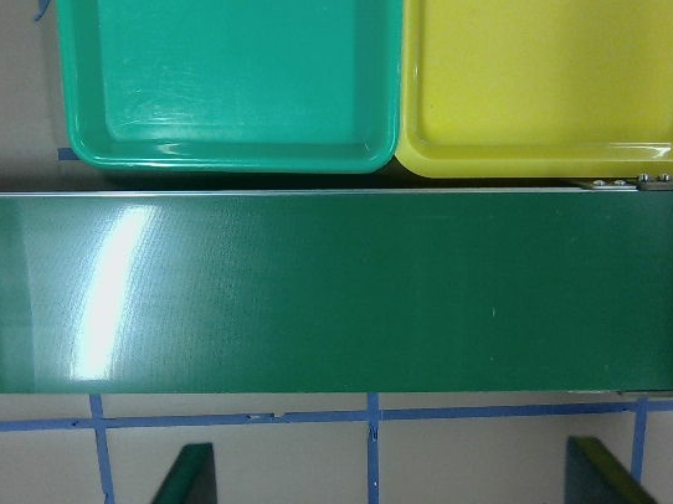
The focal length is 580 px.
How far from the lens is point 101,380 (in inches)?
17.26

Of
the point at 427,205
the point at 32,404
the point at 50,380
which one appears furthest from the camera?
the point at 32,404

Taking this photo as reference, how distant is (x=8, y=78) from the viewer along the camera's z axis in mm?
455

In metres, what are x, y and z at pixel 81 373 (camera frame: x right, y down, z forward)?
(-0.192, 0.091, 0.437)

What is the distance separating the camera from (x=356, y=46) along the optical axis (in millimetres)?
441

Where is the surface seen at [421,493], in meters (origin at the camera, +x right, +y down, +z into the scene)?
(0.078, 0.221, 0.530)

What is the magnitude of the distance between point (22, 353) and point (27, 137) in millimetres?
171

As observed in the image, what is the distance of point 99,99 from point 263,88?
12.8cm

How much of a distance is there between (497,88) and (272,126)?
0.585 ft

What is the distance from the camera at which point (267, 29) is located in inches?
17.35

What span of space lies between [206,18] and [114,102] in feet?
0.322

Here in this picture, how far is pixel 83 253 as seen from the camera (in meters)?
0.417

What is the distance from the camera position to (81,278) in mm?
421

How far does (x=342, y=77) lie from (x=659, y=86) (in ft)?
0.818

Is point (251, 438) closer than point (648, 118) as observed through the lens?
No

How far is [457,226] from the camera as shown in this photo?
407 millimetres

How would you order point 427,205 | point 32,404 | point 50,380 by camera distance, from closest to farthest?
1. point 427,205
2. point 50,380
3. point 32,404

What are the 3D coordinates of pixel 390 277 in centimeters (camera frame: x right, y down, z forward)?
(3.9, 1.8, 41.6)

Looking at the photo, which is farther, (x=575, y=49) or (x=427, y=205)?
(x=575, y=49)

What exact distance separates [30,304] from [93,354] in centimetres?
5.8

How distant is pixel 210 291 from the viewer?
1.384ft

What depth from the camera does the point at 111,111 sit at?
0.457 m

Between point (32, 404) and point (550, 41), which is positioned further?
point (32, 404)
